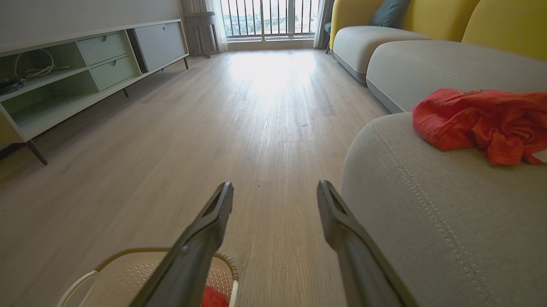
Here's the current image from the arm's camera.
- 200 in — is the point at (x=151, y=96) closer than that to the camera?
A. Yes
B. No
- A
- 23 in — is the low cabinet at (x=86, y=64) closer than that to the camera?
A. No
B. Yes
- A
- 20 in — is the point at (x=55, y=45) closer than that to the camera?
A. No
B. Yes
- A
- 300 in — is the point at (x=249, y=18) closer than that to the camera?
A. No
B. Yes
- B
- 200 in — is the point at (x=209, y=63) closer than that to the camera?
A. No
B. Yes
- B
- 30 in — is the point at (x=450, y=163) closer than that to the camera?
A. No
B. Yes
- B
